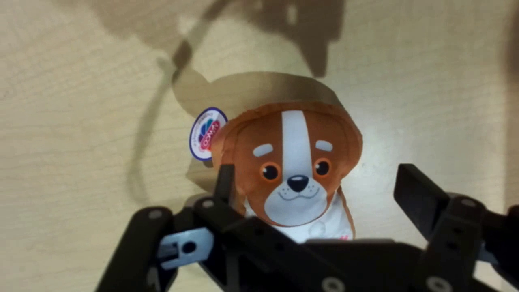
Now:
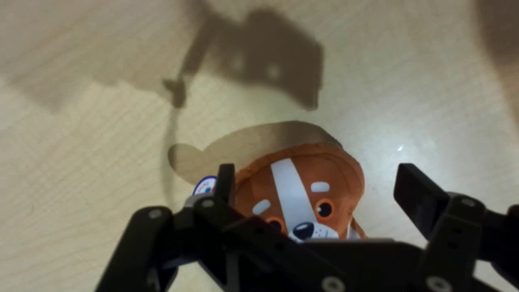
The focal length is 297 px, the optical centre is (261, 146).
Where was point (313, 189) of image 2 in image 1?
[317, 145]
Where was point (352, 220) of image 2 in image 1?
[339, 186]
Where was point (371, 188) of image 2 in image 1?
[361, 163]
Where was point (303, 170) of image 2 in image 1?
[312, 125]
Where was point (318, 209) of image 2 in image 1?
[317, 166]
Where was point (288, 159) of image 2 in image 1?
[300, 111]
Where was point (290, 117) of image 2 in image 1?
[307, 73]
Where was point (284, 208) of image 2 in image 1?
[285, 156]
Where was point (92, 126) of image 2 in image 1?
[98, 21]
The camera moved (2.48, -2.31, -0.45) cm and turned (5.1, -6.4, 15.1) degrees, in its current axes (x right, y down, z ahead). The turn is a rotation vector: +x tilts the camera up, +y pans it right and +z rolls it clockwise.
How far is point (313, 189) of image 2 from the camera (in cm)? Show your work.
Same point in image 1: (317, 145)
Lens distortion: small
With the camera's turn undone = (317, 145) rotated by (-5.1, 6.4, -15.1) degrees = (353, 152)
Shift in x = 353 − 313 = 40 px
Pixels from centre = 353 − 261 = 92 px
Depth = (focal length × move right − pixels from centre × move ahead) ÷ shift = (297 × 2.48 − 92 × (-0.45)) ÷ 40 = (736.56 − (-41.4)) ÷ 40 = 777.96 ÷ 40 = 19.4 cm
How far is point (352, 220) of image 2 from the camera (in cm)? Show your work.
Same point in image 1: (339, 186)
Lens distortion: small
With the camera's turn undone = (339, 186) rotated by (-5.1, 6.4, -15.1) degrees = (388, 188)
Shift in x = 388 − 352 = 36 px
Pixels from centre = 388 − 261 = 127 px
Depth = (focal length × move right − pixels from centre × move ahead) ÷ shift = (297 × 2.48 − 127 × (-0.45)) ÷ 36 = (736.56 − (-57.15)) ÷ 36 = 793.71 ÷ 36 = 22.0 cm
